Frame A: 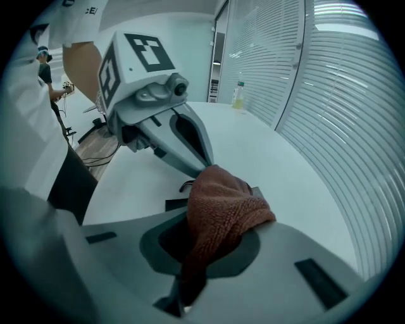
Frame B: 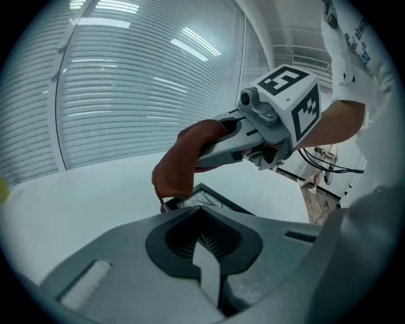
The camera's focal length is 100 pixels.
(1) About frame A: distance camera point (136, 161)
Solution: ~18.9 cm
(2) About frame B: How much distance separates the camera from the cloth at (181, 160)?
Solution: ~12.5 cm
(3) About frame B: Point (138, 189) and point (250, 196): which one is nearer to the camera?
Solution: Point (138, 189)
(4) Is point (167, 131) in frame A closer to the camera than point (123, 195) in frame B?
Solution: Yep
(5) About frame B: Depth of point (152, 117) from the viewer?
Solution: ~38.3 cm
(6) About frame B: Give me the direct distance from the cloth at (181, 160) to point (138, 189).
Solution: ~16.5 cm
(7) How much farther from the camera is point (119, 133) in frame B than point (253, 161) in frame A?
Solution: 9.2 cm
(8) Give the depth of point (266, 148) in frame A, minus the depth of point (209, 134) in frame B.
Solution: 14.0 cm
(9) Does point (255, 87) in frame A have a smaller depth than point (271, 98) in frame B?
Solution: Nope
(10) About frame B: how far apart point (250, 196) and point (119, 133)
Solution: ~52.4 cm
